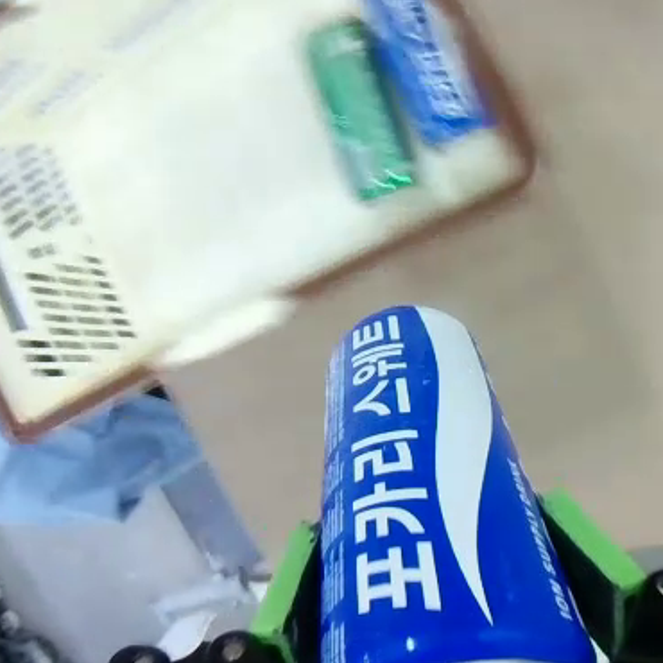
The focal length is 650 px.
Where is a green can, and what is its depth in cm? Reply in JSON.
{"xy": [371, 147], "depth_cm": 43.5}
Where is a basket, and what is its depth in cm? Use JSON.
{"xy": [120, 174], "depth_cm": 51.3}
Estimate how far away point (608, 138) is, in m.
0.447
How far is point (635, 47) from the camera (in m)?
0.426
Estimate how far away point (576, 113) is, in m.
0.446
